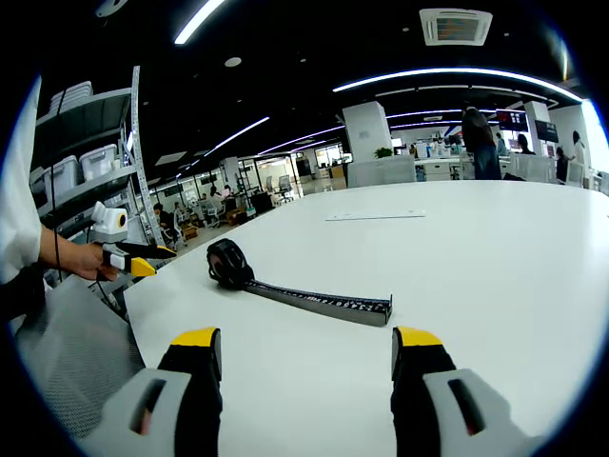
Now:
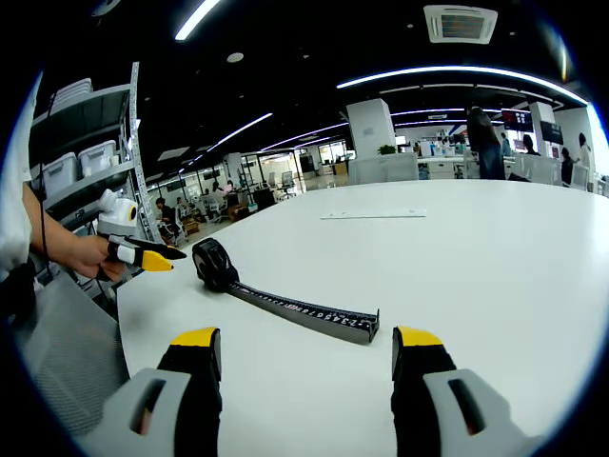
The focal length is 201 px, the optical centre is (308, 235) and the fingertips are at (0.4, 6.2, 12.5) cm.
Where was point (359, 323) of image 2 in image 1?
[375, 307]
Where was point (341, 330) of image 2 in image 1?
[358, 315]
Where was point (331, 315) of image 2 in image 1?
[349, 303]
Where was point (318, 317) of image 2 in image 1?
[337, 305]
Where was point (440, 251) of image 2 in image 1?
[439, 247]
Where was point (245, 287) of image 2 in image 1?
[262, 283]
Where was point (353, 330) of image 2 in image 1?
[370, 314]
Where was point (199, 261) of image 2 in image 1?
[215, 261]
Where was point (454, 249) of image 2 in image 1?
[452, 245]
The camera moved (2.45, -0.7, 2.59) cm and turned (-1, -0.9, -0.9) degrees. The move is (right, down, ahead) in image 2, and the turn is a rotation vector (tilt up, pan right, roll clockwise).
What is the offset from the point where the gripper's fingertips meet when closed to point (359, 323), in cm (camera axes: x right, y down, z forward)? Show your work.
Same point in image 1: (375, 307)
Lens distortion: small
Without the rotation = (375, 307) rotated by (1, 0.9, 0.9) degrees = (377, 305)
Disparity in x = 377 − 359 = 18 px
Pixels from centre = 377 − 308 = 69 px
Depth = (focal length × move right − pixels from centre × move ahead) / disparity = (201 × 2.45 − 69 × 2.59) / 18 = (492.45 − 178.71) / 18 = 313.74 / 18 = 17.4 cm
Right of the camera ≈ 4.9 cm
Down from the camera ≈ 8.3 cm
From the fingertips = (right, down, depth) − fingertips = (4.9, 8.3, 17.4) − (0.4, 6.2, 12.5) = (4.5, 2.1, 4.9) cm
Between the fingers? no
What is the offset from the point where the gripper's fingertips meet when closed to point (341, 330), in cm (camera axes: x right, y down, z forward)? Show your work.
Same point in image 1: (358, 315)
Lens distortion: too large to triangulate
Estimated depth ≈ 17.4 cm
Right of the camera ≈ 3.1 cm
Down from the camera ≈ 9.1 cm
From the fingertips = (right, down, depth) − fingertips = (3.1, 9.1, 17.4) − (0.4, 6.2, 12.5) = (2.7, 2.9, 4.9) cm
Between the fingers? no
